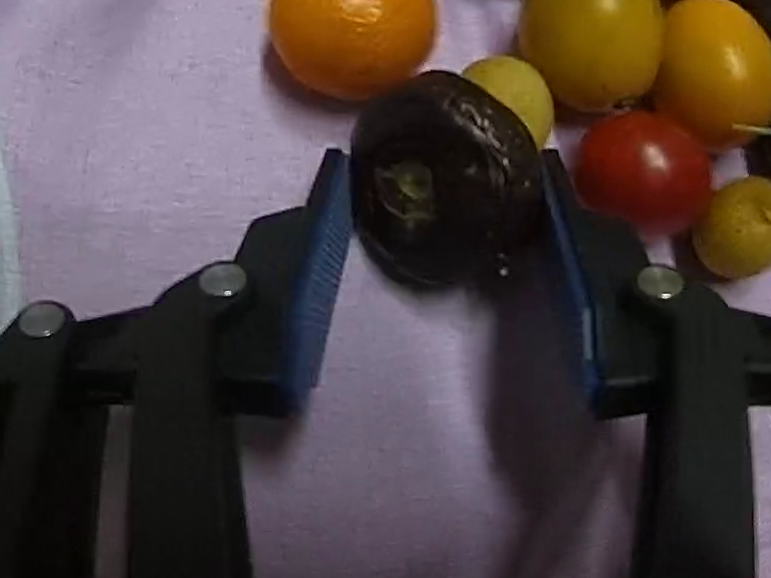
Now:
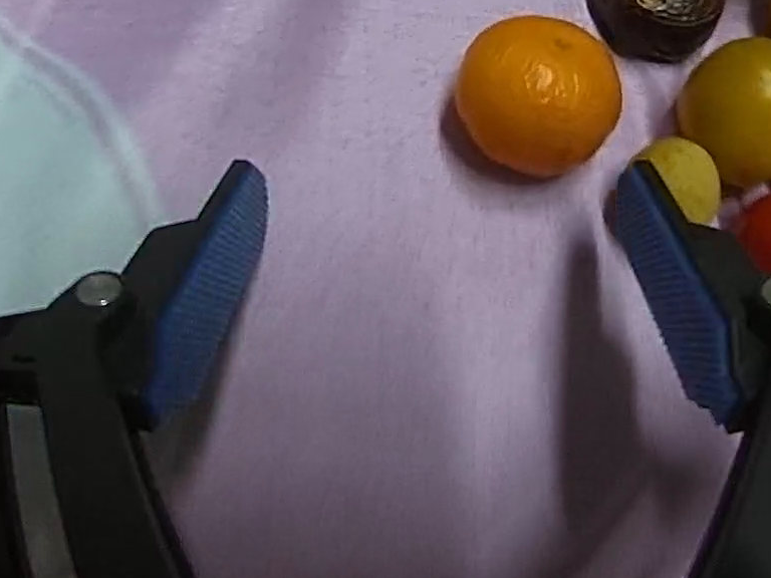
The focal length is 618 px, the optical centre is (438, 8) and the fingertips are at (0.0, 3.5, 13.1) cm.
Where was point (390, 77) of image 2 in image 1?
[218, 13]
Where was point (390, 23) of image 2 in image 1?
out of view
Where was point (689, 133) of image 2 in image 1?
[523, 55]
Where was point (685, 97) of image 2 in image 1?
[523, 23]
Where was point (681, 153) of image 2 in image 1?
[501, 67]
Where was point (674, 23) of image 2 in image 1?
out of view
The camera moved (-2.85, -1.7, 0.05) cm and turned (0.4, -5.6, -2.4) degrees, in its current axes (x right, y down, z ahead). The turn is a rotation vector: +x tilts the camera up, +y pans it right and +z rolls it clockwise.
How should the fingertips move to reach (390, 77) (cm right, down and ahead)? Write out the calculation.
In image 1: (218, 13)
Lens distortion: too large to triangulate
Depth ≈ 15.0 cm
Right of the camera = (x - centre x) * depth / focal length = (390 - 438) * 15.0 / 618 = -1.2 cm
Down from the camera = (y - centre y) * depth / focal length = (77 - 8) * 15.0 / 618 = 1.7 cm
Offset = (right, down, depth) - fingertips = (-1.2, 1.7, 15.0) - (0.0, 3.5, 13.1) = (-1.2, -1.8, 1.9) cm
Between the fingers? no
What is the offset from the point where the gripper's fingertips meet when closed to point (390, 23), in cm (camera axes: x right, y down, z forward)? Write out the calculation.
In image 1: out of view, so can't triangulate
Depth ≈ 16.0 cm
Right of the camera = (x - centre x) * depth / focal length = (390 - 438) * 16.0 / 618 = -1.2 cm
Down from the camera = (y - centre y) * depth / focal length = (23 - 8) * 16.0 / 618 = 0.4 cm
Offset = (right, down, depth) - fingertips = (-1.2, 0.4, 16.0) - (0.0, 3.5, 13.1) = (-1.2, -3.1, 2.9) cm
Between the fingers? no
